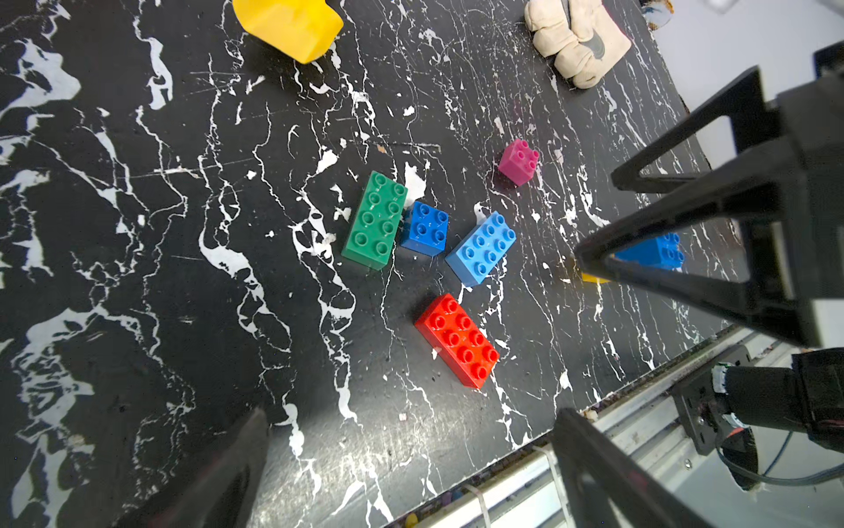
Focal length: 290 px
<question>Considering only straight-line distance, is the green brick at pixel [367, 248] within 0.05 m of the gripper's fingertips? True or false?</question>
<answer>false</answer>
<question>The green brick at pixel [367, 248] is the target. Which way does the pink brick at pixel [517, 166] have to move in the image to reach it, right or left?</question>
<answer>left</answer>
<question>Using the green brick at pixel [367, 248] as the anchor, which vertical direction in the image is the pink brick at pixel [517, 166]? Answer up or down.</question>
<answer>up</answer>
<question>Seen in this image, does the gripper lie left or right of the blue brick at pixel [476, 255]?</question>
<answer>left</answer>
